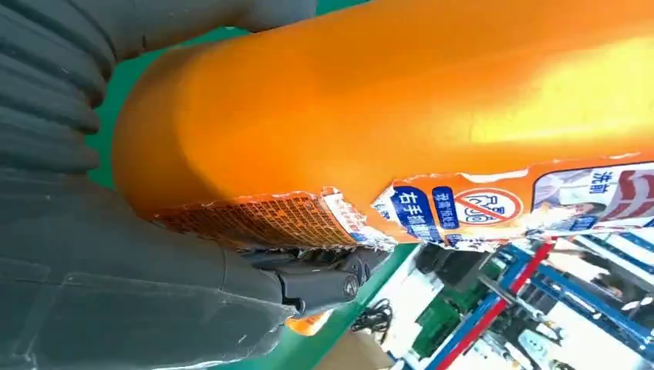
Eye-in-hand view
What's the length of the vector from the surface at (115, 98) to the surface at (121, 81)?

1.3 centimetres

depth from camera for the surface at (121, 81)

23.0 centimetres

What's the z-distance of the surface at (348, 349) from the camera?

77.5 centimetres

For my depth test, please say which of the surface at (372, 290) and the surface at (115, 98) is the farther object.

the surface at (372, 290)

